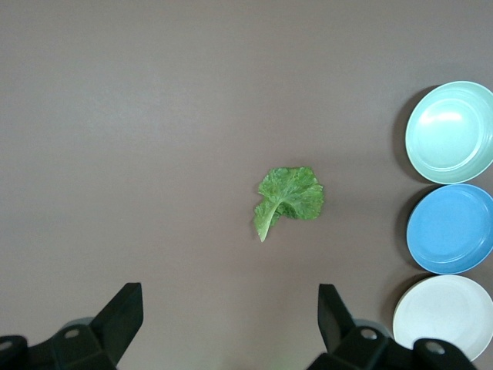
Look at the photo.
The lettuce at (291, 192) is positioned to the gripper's right.
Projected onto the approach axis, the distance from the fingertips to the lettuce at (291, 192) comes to 17.2 inches.
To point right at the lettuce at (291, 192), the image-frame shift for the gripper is up.
